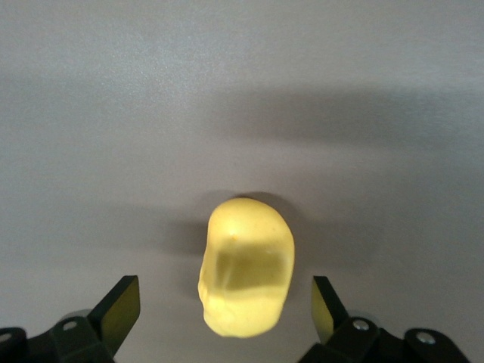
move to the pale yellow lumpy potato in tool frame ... 0.4 inches to the right, 0.6 inches up and 0.2 inches back.
